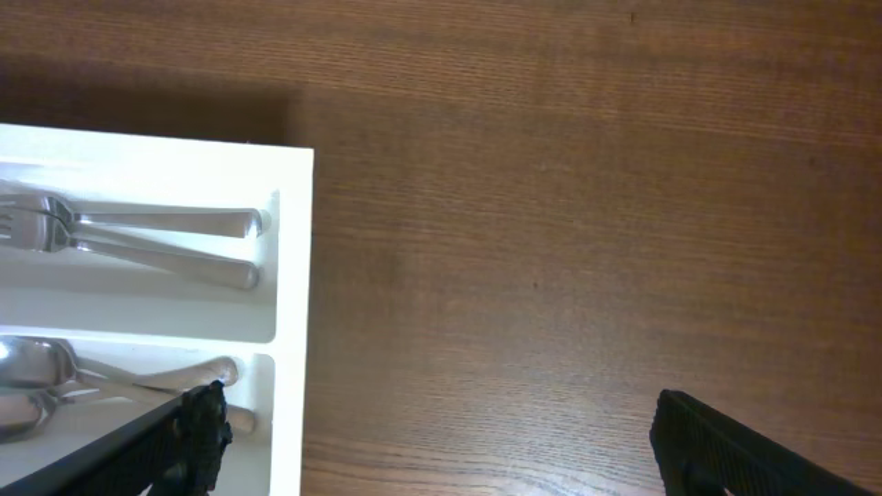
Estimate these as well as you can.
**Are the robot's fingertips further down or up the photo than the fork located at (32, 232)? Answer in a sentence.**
The robot's fingertips are further down in the photo.

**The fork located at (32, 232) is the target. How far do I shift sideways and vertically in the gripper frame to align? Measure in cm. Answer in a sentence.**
The gripper should go 27.5 cm to the left and 4.5 cm down.

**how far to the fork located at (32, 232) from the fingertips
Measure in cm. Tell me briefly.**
34.5 cm away.

